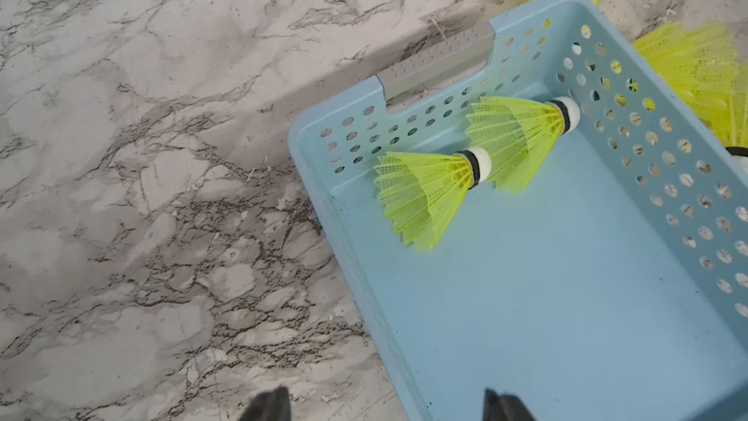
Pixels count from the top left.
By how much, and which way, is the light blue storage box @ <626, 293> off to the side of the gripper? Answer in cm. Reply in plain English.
With respect to the gripper tips, the lateral displacement of the light blue storage box @ <626, 293> is 16.1 cm to the right.

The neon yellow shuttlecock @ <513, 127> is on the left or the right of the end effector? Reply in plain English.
With the gripper as reference, the neon yellow shuttlecock @ <513, 127> sits to the right.

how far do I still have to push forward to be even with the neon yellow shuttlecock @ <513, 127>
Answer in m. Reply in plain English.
The forward distance from the fingertips along the gripper's axis to the neon yellow shuttlecock @ <513, 127> is 0.208 m.

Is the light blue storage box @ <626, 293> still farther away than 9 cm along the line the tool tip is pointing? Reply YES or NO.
YES.

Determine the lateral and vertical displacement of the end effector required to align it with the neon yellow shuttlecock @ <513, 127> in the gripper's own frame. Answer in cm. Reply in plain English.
The alignment correction needed for the neon yellow shuttlecock @ <513, 127> in the gripper's own frame is 8.8 cm to the right and 2.6 cm down.

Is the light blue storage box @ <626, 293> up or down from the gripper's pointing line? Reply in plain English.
In the tool frame, pointing straight at the light blue storage box @ <626, 293> requires the gripper to move down.

